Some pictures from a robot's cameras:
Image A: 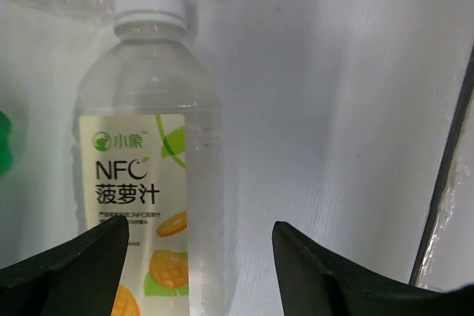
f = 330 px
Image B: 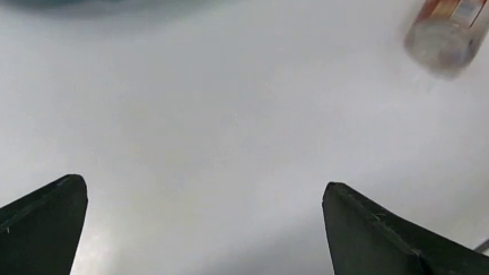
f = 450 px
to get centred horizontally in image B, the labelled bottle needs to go left.
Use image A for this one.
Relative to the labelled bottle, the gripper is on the right.
